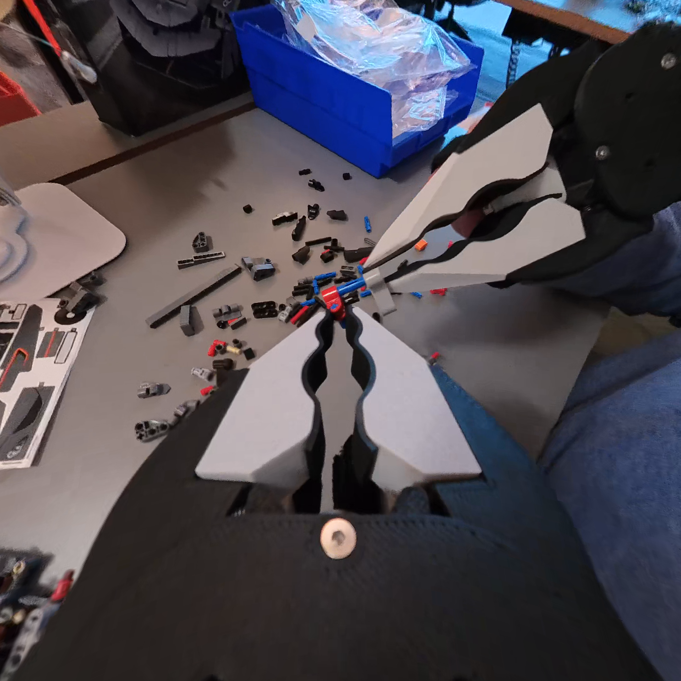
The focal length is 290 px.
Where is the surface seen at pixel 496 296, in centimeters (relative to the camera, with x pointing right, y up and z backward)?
(17.2, 4.9, -31.5)

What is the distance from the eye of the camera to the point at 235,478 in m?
0.063

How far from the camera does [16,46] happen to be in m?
2.099

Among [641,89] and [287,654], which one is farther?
[641,89]

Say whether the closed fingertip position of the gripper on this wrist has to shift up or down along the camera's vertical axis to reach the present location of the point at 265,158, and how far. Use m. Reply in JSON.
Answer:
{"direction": "up", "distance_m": 0.243}

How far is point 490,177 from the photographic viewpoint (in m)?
0.129

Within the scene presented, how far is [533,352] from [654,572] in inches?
7.62

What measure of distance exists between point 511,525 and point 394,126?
1.416 ft

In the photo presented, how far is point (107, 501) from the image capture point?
199mm

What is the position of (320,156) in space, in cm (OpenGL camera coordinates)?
(-2.9, 26.8, -41.7)

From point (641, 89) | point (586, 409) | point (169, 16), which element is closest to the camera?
point (641, 89)

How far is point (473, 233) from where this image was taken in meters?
0.170

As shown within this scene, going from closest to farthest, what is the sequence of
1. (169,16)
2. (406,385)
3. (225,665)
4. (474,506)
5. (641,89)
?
(225,665) → (474,506) → (406,385) → (641,89) → (169,16)

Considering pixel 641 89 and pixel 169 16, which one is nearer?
pixel 641 89

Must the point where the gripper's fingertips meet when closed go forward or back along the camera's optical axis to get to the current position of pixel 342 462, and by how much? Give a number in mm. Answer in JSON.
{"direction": "forward", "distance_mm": 69}

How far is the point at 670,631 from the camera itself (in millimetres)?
111

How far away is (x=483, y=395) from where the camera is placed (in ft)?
0.848

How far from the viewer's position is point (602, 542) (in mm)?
140

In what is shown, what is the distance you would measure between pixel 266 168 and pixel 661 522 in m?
0.485

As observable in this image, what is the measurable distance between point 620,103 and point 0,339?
0.444m

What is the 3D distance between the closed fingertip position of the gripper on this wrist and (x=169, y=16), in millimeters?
493

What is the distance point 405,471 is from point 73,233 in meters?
0.416

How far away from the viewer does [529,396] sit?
26.2 cm

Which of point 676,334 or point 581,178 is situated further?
point 676,334

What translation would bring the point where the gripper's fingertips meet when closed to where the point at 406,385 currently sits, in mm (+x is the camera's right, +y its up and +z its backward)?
(20, -29, 65)

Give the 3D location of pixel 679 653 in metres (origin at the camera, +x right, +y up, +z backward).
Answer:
(0.127, -0.117, -0.107)

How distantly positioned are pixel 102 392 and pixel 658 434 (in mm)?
376
